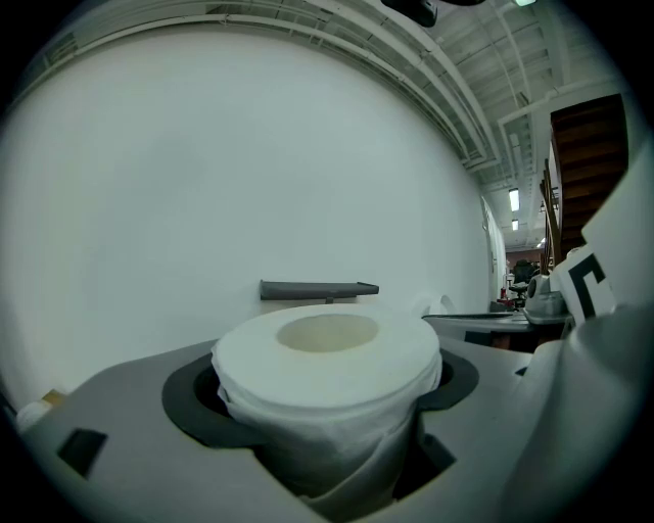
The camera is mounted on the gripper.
Question: Which one is closer to the lens, the holder @ x=319, y=291 or the surface at x=321, y=265, in this image? Reply in plain English.
Answer: Of the holder @ x=319, y=291 and the surface at x=321, y=265, the lower depth value goes to the holder @ x=319, y=291.

Question: Estimate the camera's range to the surface at x=448, y=262. Reply in plain English.
Answer: Measured from the camera, the surface at x=448, y=262 is 83.6 cm away.

Question: Is the surface at x=385, y=304 in excess of 95 cm from the lens?
Answer: no

Question: distance between the holder @ x=319, y=291 and the surface at x=439, y=162? Reply in plain English.
Answer: Measured point to point, the holder @ x=319, y=291 and the surface at x=439, y=162 are 147.9 cm apart.

Question: Compute the depth of the surface at x=467, y=311 in camera coordinates. Reply in plain English.
Answer: The photo places the surface at x=467, y=311 at a depth of 102.6 cm.

Question: 25 cm: is the surface at x=367, y=257 farther than that from the camera?
Answer: yes

Question: Find the distance between the surface at x=356, y=256 and the camera. Reply in plain English.
Answer: The surface at x=356, y=256 has a depth from the camera of 49.0 cm.

Question: From the surface at x=321, y=265, how far is the surface at x=356, y=256? Reply in plain English.
Answer: The 3D distance between the surface at x=321, y=265 and the surface at x=356, y=256 comes to 12.6 cm.

